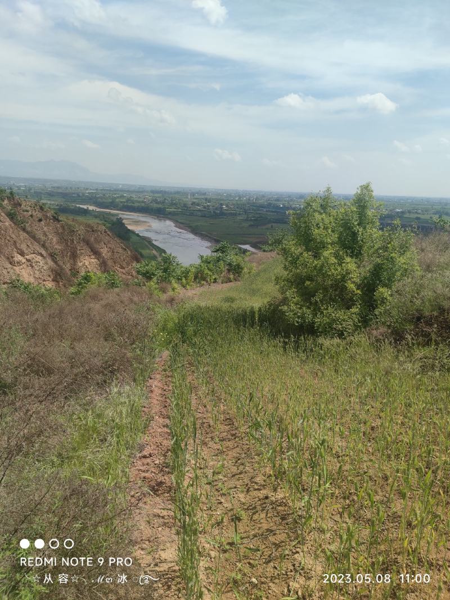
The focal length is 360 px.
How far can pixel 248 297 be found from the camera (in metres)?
20.0

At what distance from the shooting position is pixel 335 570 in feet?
9.52

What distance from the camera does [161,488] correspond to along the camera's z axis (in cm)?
422

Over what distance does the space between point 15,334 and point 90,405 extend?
3023 mm

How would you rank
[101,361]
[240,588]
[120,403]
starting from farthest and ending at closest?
[101,361] > [120,403] > [240,588]

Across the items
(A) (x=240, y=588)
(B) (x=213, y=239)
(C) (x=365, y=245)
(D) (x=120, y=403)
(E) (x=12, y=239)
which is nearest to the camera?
(A) (x=240, y=588)

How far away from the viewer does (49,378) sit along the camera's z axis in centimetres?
689

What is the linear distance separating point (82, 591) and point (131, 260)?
24.3 metres

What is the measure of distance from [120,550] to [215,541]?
88cm

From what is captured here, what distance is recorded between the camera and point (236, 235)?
68062 millimetres

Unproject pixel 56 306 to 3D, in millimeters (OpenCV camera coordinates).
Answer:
(-5141, 189, 11086)

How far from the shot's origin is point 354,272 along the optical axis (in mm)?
10523

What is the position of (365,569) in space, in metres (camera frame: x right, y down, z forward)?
(1.16, 2.22, 2.99)

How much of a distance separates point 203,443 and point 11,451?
242cm

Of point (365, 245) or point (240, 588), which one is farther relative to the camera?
point (365, 245)

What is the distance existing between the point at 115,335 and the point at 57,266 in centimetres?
1329

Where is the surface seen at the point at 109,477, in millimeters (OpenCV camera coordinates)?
(-1336, 2058, 4219)

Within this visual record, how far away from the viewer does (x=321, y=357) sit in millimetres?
8828

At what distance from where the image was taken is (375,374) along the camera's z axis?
6.86 m

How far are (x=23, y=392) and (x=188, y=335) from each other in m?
5.19

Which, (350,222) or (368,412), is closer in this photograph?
(368,412)

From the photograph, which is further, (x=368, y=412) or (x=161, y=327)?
(x=161, y=327)

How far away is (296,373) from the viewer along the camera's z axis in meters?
7.39
